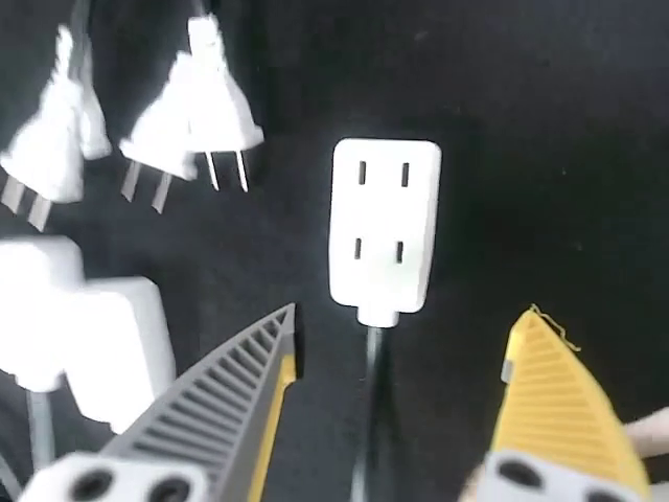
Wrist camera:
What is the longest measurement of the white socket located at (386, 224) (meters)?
0.057
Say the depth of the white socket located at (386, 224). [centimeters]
13.6
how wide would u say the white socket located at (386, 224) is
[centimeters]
3.0
